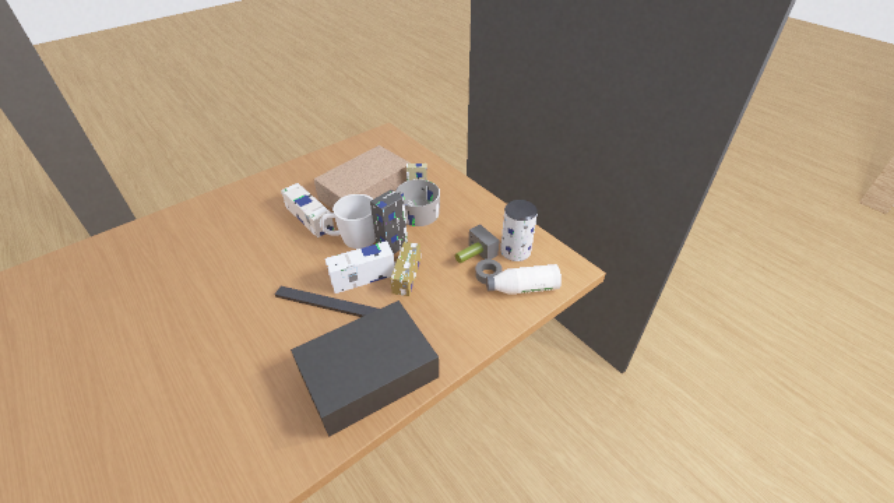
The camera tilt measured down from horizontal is 44 degrees.
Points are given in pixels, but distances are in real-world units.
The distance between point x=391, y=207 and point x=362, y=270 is 5 inches.
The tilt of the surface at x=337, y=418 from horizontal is 89 degrees.
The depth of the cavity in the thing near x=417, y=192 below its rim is 2 inches.
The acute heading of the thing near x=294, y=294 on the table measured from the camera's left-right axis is 16 degrees.
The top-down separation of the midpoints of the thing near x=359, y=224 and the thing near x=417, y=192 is 6 inches.
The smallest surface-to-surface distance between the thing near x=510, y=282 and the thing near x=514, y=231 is 2 inches.
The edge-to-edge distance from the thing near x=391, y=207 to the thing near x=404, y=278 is 1 inch.
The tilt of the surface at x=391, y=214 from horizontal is 89 degrees.
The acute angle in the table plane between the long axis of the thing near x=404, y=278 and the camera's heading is 11 degrees.
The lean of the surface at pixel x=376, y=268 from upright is 0 degrees.
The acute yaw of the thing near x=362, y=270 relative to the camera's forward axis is 68 degrees.
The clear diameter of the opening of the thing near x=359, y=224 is 3 inches.
